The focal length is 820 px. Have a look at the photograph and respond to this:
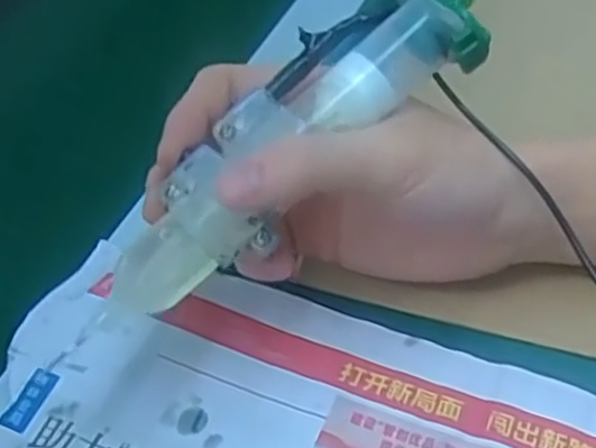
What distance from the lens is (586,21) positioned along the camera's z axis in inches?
36.67

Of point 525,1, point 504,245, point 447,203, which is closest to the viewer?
point 447,203

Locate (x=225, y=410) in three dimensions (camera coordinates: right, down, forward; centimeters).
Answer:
(-2.8, 7.2, 31.6)

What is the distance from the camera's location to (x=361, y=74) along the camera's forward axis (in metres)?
0.28

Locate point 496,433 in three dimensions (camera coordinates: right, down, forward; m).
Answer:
(0.073, 0.077, 0.299)

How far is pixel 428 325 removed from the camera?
13.19 inches

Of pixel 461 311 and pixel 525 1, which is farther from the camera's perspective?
pixel 525 1

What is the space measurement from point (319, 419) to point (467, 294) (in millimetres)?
82

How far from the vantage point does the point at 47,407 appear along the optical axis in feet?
1.05

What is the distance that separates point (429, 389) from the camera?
0.32 metres

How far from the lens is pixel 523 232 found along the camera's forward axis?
0.31 meters

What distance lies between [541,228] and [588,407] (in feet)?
0.23

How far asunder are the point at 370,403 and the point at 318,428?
23 mm

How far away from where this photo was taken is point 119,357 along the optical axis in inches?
13.09

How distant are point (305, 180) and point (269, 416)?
0.326ft

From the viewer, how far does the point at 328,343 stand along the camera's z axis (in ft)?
1.09

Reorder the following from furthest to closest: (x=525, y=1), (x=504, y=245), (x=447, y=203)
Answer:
(x=525, y=1)
(x=504, y=245)
(x=447, y=203)

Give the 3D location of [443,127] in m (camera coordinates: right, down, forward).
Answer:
(0.054, -0.036, 0.302)

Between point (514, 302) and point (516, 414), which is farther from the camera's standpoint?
point (514, 302)

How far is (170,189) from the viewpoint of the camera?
0.29 m

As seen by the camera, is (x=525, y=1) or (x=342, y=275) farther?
(x=525, y=1)

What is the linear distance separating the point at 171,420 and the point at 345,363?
0.233 feet
